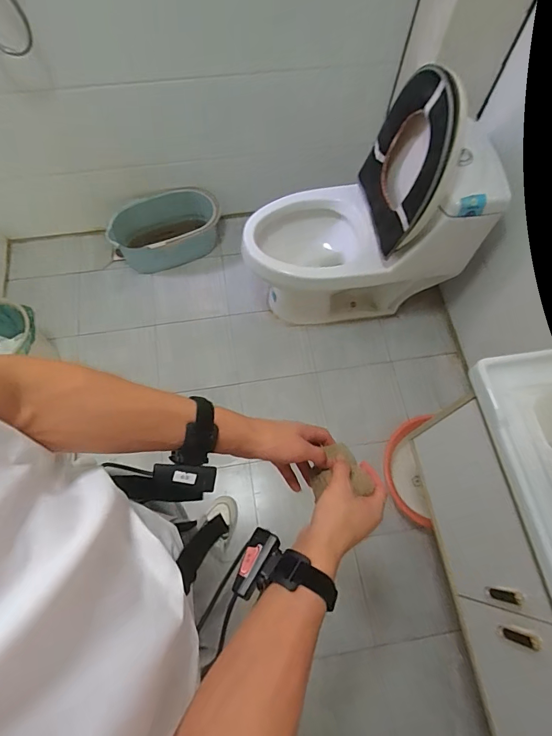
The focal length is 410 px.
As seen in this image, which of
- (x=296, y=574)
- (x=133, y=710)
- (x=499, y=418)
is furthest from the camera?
(x=499, y=418)

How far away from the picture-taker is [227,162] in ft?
5.50

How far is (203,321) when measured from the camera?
171.5cm

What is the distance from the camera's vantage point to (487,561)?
1.21 metres

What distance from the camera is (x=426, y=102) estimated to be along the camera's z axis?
100.1cm

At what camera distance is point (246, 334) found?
69.30 inches

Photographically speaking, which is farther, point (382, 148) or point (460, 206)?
point (382, 148)

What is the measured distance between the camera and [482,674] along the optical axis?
3.383 feet

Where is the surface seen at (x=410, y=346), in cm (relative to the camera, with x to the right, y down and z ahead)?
(56.5, -9.1, 170.8)

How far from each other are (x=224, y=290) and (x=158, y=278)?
11.60 inches

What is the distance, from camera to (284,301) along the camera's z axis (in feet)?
5.49

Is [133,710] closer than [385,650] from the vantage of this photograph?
Yes

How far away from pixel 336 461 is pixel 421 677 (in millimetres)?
1078

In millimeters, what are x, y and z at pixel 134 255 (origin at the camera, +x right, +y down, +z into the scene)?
(-572, -454, 1646)

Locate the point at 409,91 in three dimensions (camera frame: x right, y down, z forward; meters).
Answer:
(0.349, -0.726, 1.068)

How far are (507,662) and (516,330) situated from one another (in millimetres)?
1123

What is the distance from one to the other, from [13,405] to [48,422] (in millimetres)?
33

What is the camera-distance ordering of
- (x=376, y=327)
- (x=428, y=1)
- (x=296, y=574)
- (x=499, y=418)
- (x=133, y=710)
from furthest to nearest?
(x=376, y=327), (x=428, y=1), (x=499, y=418), (x=296, y=574), (x=133, y=710)

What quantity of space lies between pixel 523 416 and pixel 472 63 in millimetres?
1101

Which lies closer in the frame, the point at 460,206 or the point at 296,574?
the point at 296,574

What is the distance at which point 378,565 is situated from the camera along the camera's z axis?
135.4 centimetres

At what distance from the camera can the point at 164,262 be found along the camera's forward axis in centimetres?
173.2

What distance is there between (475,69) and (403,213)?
50.7 centimetres
